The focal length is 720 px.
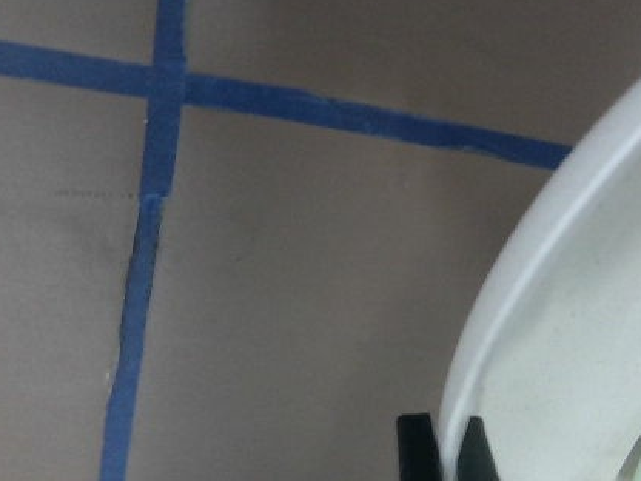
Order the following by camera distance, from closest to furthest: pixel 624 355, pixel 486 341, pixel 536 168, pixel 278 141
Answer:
pixel 486 341 → pixel 624 355 → pixel 278 141 → pixel 536 168

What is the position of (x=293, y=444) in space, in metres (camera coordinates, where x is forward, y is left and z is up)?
(0.305, 0.012, -0.087)

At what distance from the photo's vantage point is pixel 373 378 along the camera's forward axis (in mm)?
295

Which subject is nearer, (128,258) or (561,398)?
(561,398)

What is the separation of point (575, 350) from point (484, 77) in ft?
0.372

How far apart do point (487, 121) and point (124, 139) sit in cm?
12.1

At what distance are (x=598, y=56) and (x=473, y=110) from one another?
4.8 cm

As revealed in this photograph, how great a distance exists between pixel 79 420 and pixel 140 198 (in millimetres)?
96

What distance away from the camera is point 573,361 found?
0.165m

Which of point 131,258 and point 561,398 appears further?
point 131,258

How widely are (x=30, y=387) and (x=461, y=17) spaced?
7.82 inches

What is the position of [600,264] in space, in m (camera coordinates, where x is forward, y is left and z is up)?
(0.151, -0.060, -0.005)

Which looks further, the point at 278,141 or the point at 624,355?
the point at 278,141

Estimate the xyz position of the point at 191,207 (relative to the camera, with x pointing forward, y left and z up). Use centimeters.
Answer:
(24.7, 4.3, 1.1)

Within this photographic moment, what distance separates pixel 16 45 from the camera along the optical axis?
8.49 inches

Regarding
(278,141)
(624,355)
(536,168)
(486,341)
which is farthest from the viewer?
(536,168)

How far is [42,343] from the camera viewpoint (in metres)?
0.261

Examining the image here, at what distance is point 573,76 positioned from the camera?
9.78 inches

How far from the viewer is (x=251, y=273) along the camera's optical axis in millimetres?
263

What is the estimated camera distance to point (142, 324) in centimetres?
26.5

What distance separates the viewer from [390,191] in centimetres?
25.7

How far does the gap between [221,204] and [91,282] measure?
0.052 meters

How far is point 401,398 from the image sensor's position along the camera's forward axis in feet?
0.996
